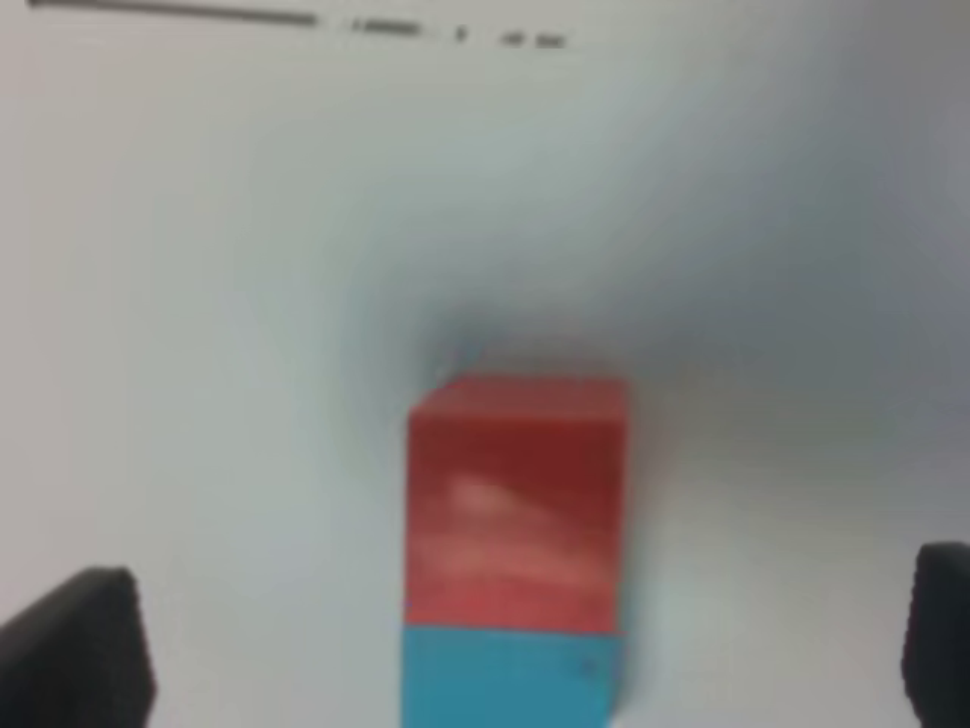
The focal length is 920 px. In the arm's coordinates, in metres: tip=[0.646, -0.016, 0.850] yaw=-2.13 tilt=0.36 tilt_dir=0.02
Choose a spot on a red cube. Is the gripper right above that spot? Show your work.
Red cube: at (540, 448)
Going straight down, the gripper lands at: (565, 466)
Offset right in the image: about -0.001 m
Offset up in the image: about 0.013 m
Image right, in the arm's axes = (cos(yaw), sin(yaw)) = (cos(-2.13), sin(-2.13)) = (-0.531, -0.848)
Image up, in the arm's axes = (-sin(yaw), cos(yaw)) = (0.848, -0.531)
Move = offset right * image right + offset up * image up = -0.001 * (-0.531, -0.848) + 0.013 * (0.848, -0.531) = (0.012, -0.006) m
New position = tip + move = (0.646, -0.016) + (0.012, -0.006) = (0.658, -0.022) m
Distance to move = sqrt(0.012^2 + (-0.006)^2) = 0.013 m
Lined up (within 0.02 m)? 0.013 < 0.02, so yes
